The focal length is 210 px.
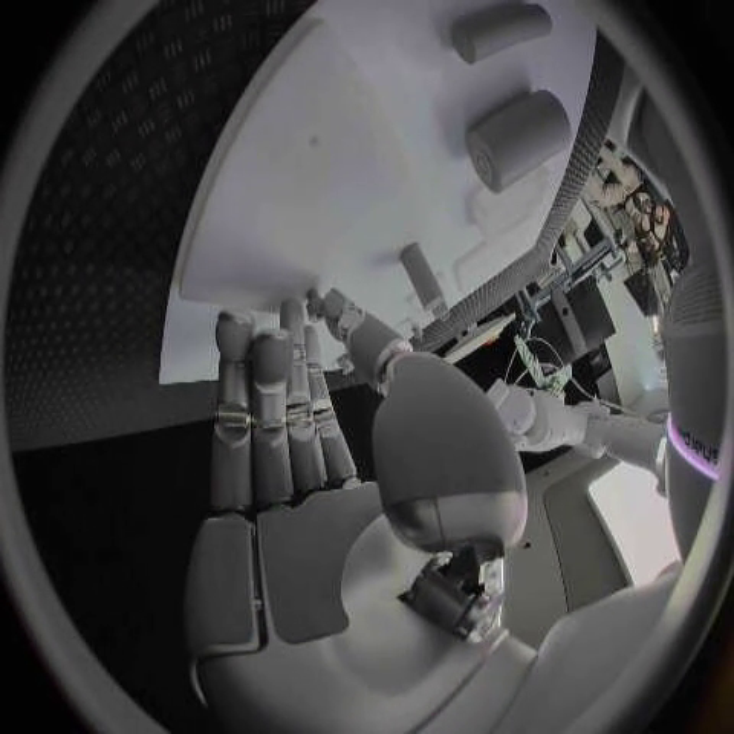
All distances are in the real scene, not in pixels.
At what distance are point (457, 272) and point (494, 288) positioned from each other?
0.247 metres

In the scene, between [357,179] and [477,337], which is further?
[477,337]

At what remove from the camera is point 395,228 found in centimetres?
12.8

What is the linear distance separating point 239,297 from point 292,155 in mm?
72

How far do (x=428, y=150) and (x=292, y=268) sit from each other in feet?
0.313

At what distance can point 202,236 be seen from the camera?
0.217 ft

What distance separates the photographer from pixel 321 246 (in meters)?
0.112

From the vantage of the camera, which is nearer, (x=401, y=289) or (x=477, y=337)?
(x=401, y=289)

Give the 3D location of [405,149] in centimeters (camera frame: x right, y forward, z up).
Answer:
(2.2, 8.0, 8.8)

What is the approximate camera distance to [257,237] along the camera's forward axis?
8.5 centimetres

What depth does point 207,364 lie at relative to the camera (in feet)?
0.471

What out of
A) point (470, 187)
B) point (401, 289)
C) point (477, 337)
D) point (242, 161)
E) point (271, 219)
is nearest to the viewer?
point (242, 161)

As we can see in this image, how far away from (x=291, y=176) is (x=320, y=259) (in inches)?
2.03

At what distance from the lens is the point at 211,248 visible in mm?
74

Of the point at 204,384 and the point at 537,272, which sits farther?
the point at 537,272

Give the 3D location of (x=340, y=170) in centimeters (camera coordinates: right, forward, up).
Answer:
(-1.0, 7.8, 7.2)

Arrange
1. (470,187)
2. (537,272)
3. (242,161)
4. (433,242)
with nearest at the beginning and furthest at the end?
(242,161) → (470,187) → (433,242) → (537,272)

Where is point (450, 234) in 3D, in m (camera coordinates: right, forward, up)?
(0.079, 0.159, 0.094)

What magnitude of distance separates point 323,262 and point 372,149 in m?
0.063

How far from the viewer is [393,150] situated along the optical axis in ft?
0.259

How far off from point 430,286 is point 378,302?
86 mm

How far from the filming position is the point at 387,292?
0.200 m

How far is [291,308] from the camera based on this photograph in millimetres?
124
